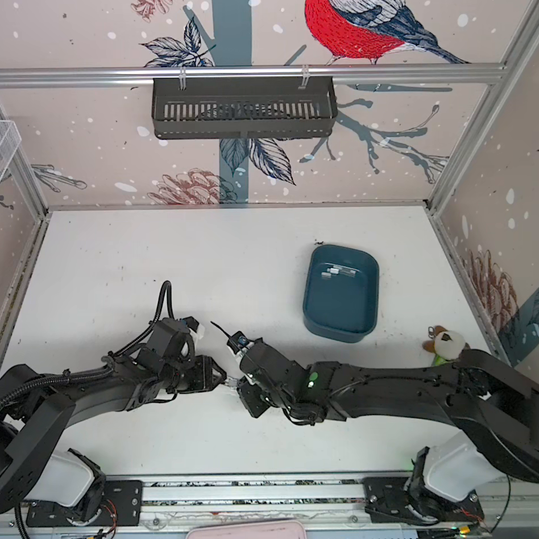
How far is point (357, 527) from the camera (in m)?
0.73
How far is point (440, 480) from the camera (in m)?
0.60
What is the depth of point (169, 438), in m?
0.83
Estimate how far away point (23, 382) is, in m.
0.48
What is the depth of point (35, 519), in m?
0.73
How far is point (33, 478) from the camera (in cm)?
46.1
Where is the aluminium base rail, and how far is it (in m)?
(355, 518), 0.730 m
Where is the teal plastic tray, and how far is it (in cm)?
(341, 286), 104.8 cm
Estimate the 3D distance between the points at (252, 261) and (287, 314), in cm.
16.7
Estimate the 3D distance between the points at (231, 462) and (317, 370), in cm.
30.0
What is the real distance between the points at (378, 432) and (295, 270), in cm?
41.5
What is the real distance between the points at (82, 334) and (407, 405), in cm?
72.2
